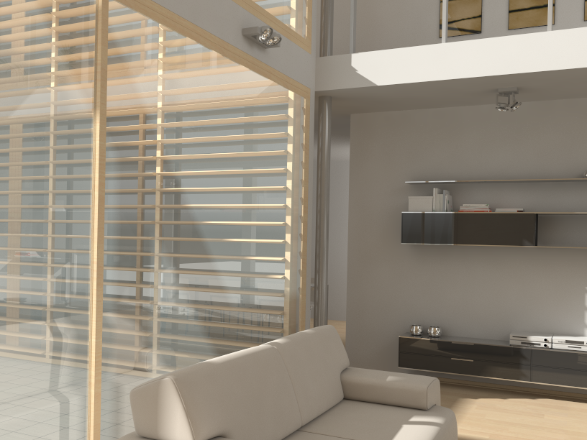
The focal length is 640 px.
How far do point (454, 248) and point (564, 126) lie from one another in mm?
1484

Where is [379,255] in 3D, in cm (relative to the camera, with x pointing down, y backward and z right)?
(37, -658, 88)

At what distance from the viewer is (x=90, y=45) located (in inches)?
125

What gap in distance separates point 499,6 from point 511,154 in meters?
1.42

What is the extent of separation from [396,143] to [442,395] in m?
2.51

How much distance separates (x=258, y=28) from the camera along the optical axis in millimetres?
4484

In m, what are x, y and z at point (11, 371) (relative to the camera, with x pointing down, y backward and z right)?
(0.66, -2.73, -1.23)

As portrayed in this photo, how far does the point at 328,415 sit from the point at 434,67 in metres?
3.11

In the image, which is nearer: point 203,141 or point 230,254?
point 203,141

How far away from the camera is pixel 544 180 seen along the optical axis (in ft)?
19.1

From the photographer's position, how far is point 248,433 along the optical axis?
271 cm

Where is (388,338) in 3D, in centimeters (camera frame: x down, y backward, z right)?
(122, -651, 97)

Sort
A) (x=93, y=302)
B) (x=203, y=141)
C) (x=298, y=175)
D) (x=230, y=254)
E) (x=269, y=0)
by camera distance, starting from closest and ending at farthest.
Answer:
(x=93, y=302) → (x=203, y=141) → (x=230, y=254) → (x=269, y=0) → (x=298, y=175)

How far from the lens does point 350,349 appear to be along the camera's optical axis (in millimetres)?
6672

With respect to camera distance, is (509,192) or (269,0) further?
(509,192)

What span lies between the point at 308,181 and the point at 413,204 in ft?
3.80

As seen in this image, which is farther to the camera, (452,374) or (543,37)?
(452,374)

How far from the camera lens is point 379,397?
370 cm

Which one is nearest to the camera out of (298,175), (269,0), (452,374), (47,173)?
(47,173)

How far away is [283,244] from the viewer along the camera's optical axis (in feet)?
17.0

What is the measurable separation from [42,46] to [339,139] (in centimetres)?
586

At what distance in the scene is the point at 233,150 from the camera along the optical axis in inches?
174

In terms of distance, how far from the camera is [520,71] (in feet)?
16.5
